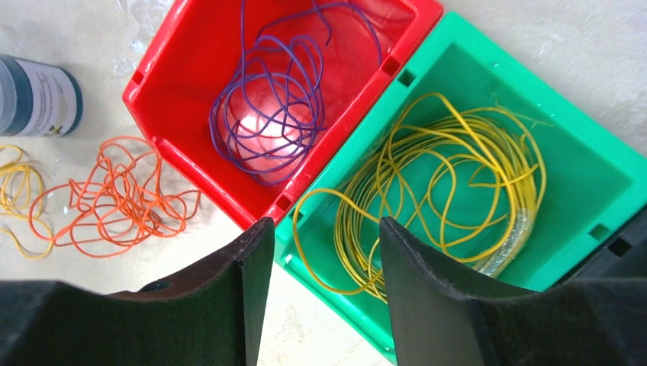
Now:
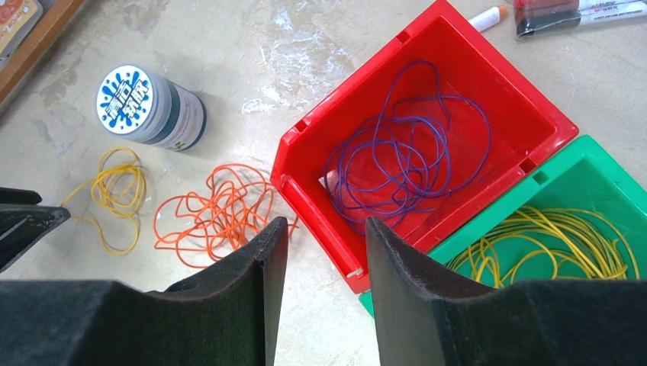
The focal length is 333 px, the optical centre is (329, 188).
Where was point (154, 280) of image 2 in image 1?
[83, 277]
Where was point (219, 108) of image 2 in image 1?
[91, 78]
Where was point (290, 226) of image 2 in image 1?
[194, 192]
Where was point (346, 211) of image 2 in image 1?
[244, 164]
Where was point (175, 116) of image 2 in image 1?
[28, 97]
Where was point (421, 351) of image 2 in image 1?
on the gripper
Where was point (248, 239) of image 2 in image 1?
[158, 214]
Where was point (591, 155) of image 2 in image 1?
[460, 36]
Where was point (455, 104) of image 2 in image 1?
[336, 13]
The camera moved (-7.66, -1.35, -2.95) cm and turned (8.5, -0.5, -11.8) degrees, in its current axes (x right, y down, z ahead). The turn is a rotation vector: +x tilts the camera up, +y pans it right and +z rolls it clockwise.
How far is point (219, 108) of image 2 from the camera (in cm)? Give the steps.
Match in image 1: (91, 78)
Lens distortion: small
Without the rotation = (91, 78) rotated by (-8.5, 0.5, 11.8) degrees = (127, 88)
Disparity in x = 127 - 219 = -92 px
Pixels from centre = 127 - 329 = -202 px
Depth = (focal length * move right - pixels from centre * move ahead) / disparity = (333 * (-7.66) - (-202) * (-2.95)) / (-92) = (-2550.78 - 595.9) / (-92) = -3146.68 / (-92) = 34.2 cm
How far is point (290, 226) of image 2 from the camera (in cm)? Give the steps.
Match in image 1: (194, 192)
Lens distortion: small
Without the rotation = (194, 192) rotated by (-8.5, 0.5, 11.8) degrees = (193, 214)
Disparity in x = 193 - 290 = -97 px
Pixels from centre = 193 - 329 = -136 px
Depth = (focal length * move right - pixels from centre * move ahead) / disparity = (333 * (-7.66) - (-136) * (-2.95)) / (-97) = (-2550.78 - 401.2) / (-97) = -2951.98 / (-97) = 30.4 cm
